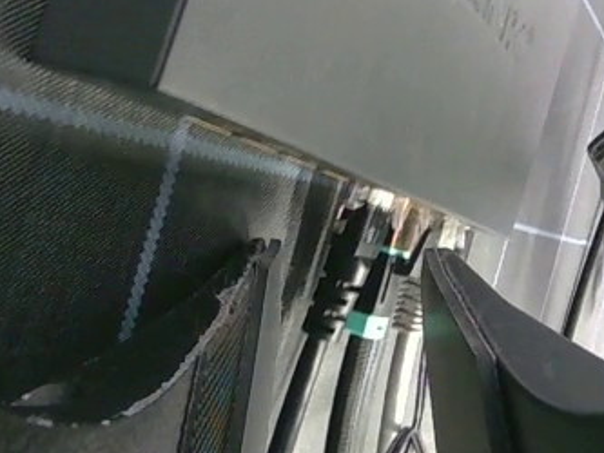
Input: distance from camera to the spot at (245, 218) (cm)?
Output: 14.7 centimetres
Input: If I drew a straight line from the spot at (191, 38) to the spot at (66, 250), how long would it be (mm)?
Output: 43 millimetres
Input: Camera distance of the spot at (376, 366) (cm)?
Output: 20.6 centimetres
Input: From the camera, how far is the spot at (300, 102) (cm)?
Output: 10.9 centimetres
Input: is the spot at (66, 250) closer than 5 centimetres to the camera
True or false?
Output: false
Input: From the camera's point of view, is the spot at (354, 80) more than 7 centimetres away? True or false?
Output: true
